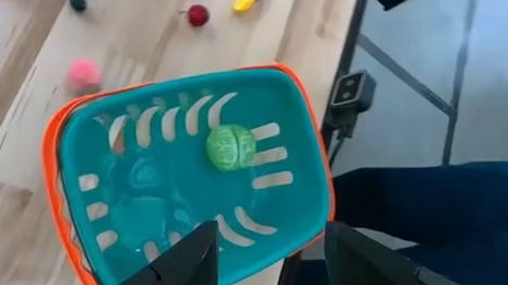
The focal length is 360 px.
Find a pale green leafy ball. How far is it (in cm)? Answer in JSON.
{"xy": [229, 142], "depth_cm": 36.6}
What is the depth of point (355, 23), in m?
0.52
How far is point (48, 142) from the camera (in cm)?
23.6
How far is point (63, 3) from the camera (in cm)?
32.4
